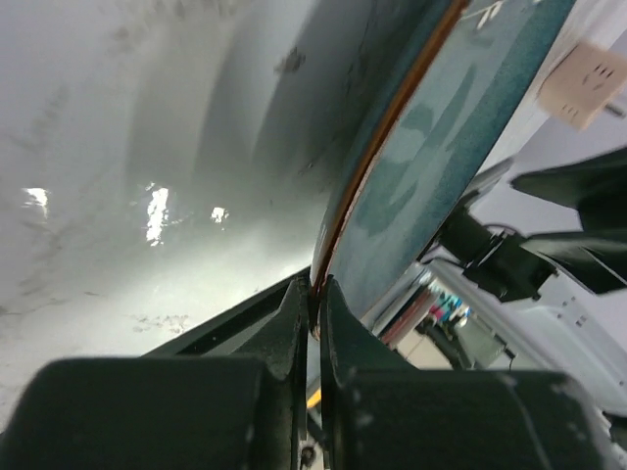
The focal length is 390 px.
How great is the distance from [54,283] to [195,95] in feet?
0.21

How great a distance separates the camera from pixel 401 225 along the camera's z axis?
0.25 meters

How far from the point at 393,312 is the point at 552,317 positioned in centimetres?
43.9

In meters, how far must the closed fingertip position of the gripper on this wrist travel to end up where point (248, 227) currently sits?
0.04

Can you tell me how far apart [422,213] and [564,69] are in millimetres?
253

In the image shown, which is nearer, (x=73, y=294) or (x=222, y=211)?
(x=73, y=294)

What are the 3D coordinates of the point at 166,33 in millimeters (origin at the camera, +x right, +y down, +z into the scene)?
(-30, -40, 75)

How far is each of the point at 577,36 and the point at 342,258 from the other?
0.34 m

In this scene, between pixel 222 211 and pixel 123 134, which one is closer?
pixel 123 134

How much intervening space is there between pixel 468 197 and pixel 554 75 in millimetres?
224

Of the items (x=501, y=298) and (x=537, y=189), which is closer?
(x=537, y=189)

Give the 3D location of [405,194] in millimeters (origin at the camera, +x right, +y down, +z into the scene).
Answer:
(53, -26, 238)

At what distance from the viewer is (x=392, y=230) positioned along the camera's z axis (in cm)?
24.4

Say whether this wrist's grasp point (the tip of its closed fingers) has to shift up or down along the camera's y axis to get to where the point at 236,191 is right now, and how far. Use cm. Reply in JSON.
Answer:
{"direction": "up", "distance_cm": 3.4}

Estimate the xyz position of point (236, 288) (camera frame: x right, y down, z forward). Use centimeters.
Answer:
(-4.2, 2.7, 19.7)

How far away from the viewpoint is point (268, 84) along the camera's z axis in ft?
0.35

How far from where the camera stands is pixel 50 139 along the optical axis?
0.240 feet

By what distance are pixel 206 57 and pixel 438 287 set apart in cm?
96.4

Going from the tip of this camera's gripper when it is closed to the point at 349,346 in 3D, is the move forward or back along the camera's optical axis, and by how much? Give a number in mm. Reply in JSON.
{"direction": "back", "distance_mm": 68}

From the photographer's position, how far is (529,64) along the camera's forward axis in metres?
0.22

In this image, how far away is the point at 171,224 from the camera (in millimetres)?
120

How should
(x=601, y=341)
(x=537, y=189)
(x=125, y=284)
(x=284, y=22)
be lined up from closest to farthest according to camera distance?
1. (x=284, y=22)
2. (x=125, y=284)
3. (x=537, y=189)
4. (x=601, y=341)

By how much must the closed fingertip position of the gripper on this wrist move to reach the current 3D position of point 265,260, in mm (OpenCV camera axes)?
(-26, -6, 49)

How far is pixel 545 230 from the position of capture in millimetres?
768

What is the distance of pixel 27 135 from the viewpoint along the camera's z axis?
0.07 metres

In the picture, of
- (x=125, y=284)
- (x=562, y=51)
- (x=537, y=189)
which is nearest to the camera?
(x=125, y=284)

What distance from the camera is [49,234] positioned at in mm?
89
